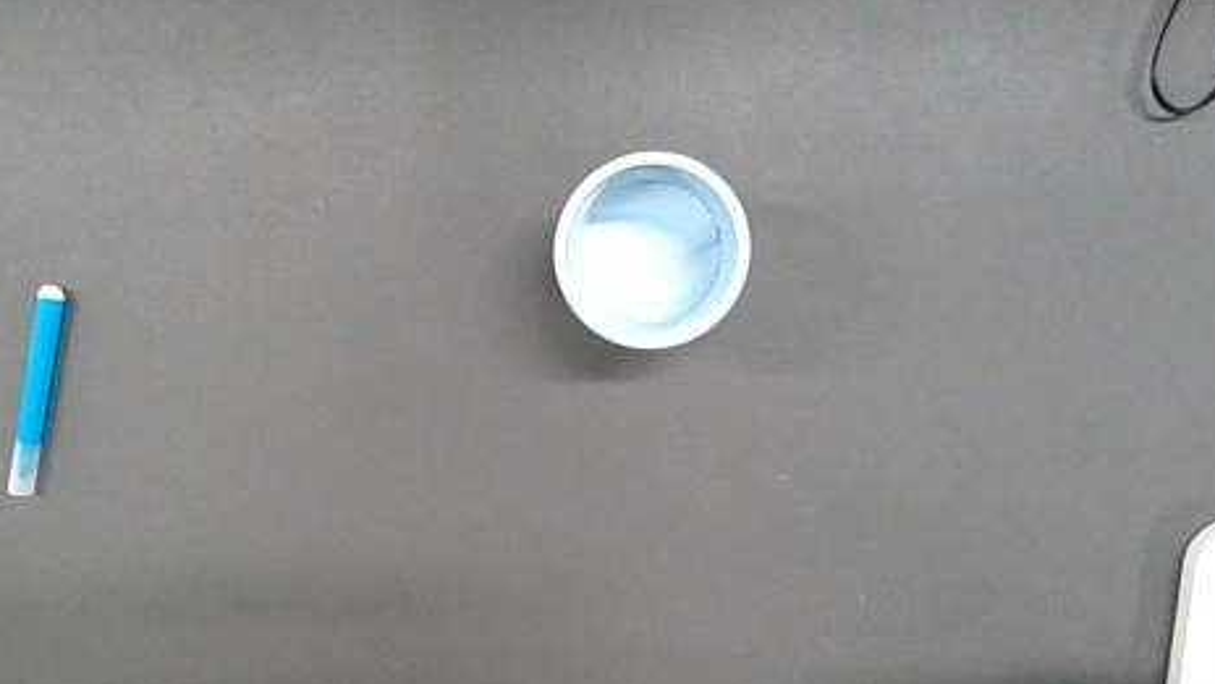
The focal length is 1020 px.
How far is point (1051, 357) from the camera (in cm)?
55.8
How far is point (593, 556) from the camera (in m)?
0.61
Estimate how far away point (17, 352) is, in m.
0.63
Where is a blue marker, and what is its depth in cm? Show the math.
Pixel: (48, 305)
Opposite edges: (22, 493), (53, 285)
Apparent size = sqrt((53 - 22)**2 + (493 - 285)**2) = 210 px
Physical size ~ 13.5 cm
Depth = focal length * physical size / apparent size = 1020 * 13.5 / 210 = 65.6 cm
